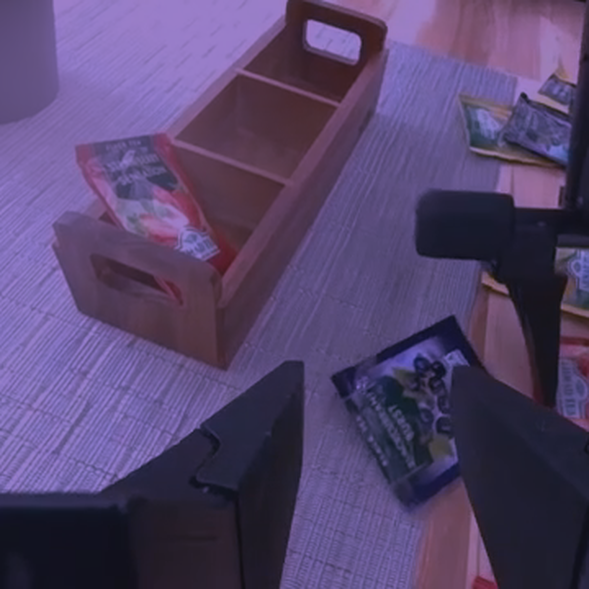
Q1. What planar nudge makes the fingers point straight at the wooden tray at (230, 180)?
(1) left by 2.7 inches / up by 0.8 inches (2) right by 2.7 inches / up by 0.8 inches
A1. 1

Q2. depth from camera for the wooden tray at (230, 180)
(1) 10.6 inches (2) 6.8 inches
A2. 1

